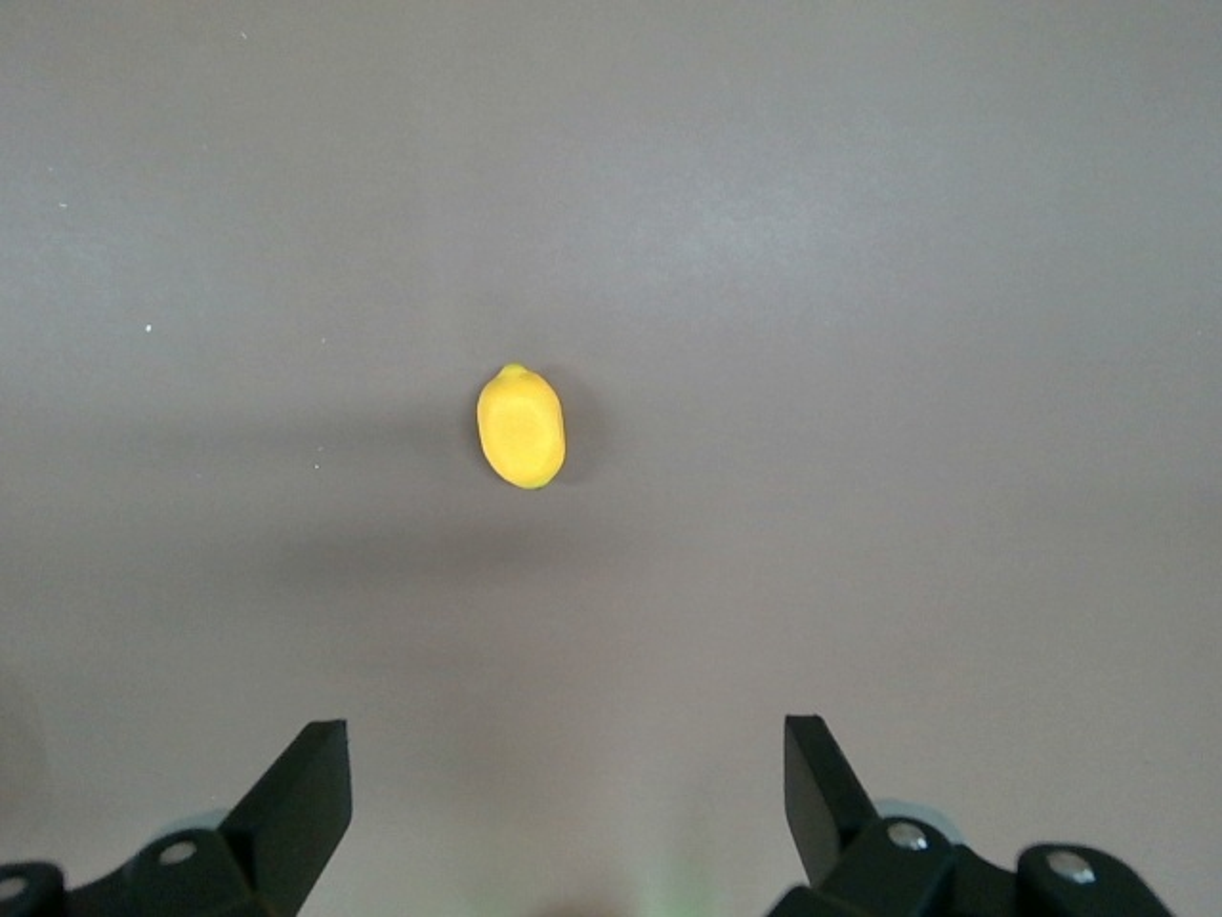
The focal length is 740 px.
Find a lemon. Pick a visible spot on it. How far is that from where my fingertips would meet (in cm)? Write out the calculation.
Where the fingertips would meet: at (567, 730), depth ≈ 16.4 cm
Lemon: at (520, 419), depth ≈ 51.6 cm
Forward = object depth - fingertip depth = 51.6 - 16.4 = 35.2 cm
Right of the fingertips ≈ -5.6 cm
Down from the fingertips ≈ -8.9 cm
Distance = √(forward² + right² + down²) = √(35.2² + (-5.6)² + (-8.9)²) = 36.7 cm
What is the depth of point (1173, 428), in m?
0.568
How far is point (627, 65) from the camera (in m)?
0.516
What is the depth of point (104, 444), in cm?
57.1
